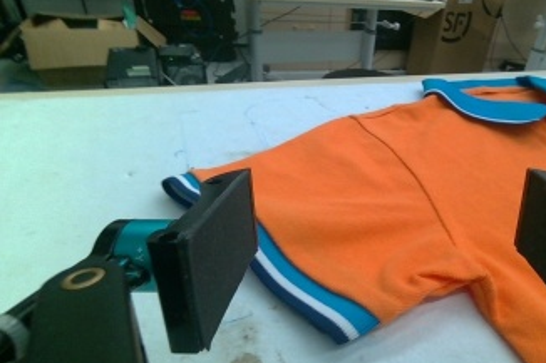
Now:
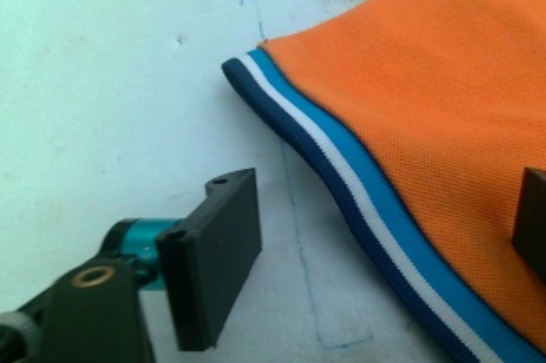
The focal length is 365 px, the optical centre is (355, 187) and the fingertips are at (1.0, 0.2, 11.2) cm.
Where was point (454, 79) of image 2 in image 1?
[307, 188]
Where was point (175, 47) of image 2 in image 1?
[126, 177]
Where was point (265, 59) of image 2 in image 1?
[191, 177]
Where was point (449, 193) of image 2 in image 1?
[300, 234]
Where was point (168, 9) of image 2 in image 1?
[123, 158]
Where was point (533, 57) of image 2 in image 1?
[353, 178]
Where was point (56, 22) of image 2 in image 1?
[35, 165]
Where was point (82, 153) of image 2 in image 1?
[48, 234]
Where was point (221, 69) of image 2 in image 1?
[161, 184]
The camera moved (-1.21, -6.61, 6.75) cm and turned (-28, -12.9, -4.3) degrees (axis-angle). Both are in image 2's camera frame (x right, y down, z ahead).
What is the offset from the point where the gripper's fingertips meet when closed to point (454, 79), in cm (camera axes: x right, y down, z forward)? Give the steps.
Same point in image 1: (307, 188)
Lens distortion: small
With the camera's turn undone = (307, 188) rotated by (28, 12.9, 4.3) degrees = (398, -7)
Shift in y = -7 − 79 = -86 px
Pixels from centre = -7 − 187 = -194 px
Depth = (focal length × move down − pixels from centre × move ahead) ÷ shift = (365 × (-6.61) − (-194) × 6.75) ÷ (-86) = (-2412.65 − (-1309.5)) ÷ (-86) = -1103.15 ÷ (-86) = 12.8 cm
Right of the camera = (x − centre x) × depth ÷ focal length = (454 − 355) × 12.8 ÷ 365 = 3.5 cm
Down from the camera = (y − centre y) × depth ÷ focal length = (79 − 187) × 12.8 ÷ 365 = -3.8 cm
Offset = (right, down, depth) − fingertips = (3.5, -3.8, 12.8) − (1.0, 0.2, 11.2) = (2.5, -4.0, 1.6) cm
If I closed now, would that point be between the fingertips? no
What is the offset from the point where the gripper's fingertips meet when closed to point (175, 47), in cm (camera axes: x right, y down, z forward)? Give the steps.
Same point in image 1: (126, 177)
Lens distortion: small
With the camera's turn undone = (126, 177) rotated by (28, 12.9, 4.3) degrees = (213, -24)
Shift in y = -24 − 47 = -71 px
Pixels from centre = -24 − 187 = -211 px
Depth = (focal length × move down − pixels from centre × move ahead) ÷ shift = (365 × (-6.61) − (-211) × 6.75) ÷ (-71) = (-2412.65 − (-1424.25)) ÷ (-71) = -988.4 ÷ (-71) = 13.9 cm
Right of the camera = (x − centre x) × depth ÷ focal length = (175 − 355) × 13.9 ÷ 365 = -6.9 cm
Down from the camera = (y − centre y) × depth ÷ focal length = (47 − 187) × 13.9 ÷ 365 = -5.3 cm
Offset = (right, down, depth) − fingertips = (-6.9, -5.3, 13.9) − (1.0, 0.2, 11.2) = (-7.9, -5.5, 2.7) cm
If I closed now, would that point be between the fingertips? no
